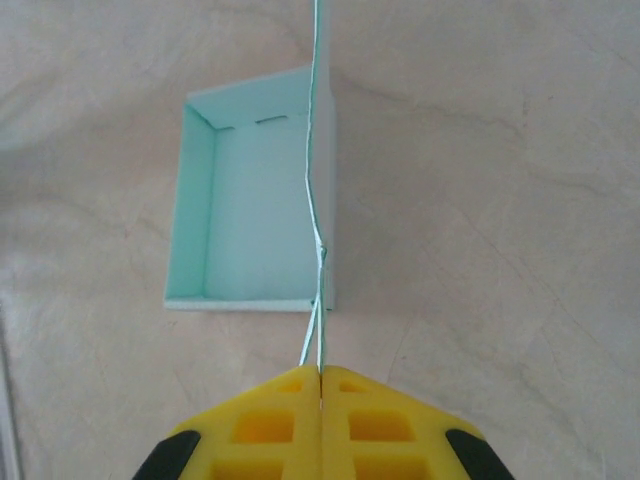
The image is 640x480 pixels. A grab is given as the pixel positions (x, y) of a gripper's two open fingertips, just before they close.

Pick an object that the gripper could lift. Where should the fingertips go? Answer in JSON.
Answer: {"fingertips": [[269, 279], [272, 338]]}

